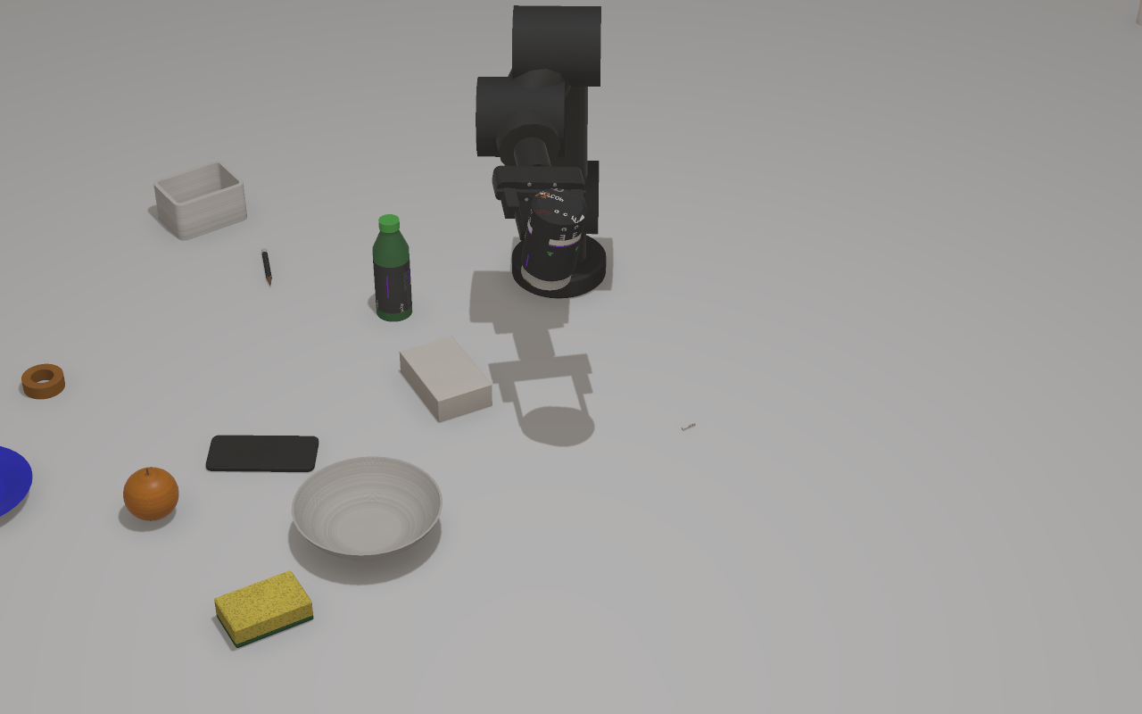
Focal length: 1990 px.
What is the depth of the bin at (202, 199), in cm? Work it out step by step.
Actual size: about 14.0 cm
Edge pixels: (158, 214), (243, 186)
Apparent size = sqrt((243 - 158)^2 + (214 - 186)^2) = 89 px
Depth = focal length * actual size / apparent size = 1990 * 14.0 / 89 = 313.0 cm
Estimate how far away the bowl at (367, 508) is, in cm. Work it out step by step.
Actual size: about 19.0 cm
Edge pixels: (292, 508), (441, 508)
Apparent size = 441 - 292 = 149 px
Depth = focal length * actual size / apparent size = 1990 * 19.0 / 149 = 253.8 cm
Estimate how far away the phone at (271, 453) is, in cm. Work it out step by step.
Actual size: about 14.5 cm
Edge pixels: (208, 453), (316, 454)
Apparent size = sqrt((316 - 208)^2 + (454 - 453)^2) = 108 px
Depth = focal length * actual size / apparent size = 1990 * 14.5 / 108 = 267.2 cm
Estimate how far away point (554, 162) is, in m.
2.83
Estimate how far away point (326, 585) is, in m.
2.48
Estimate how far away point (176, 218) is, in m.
3.08
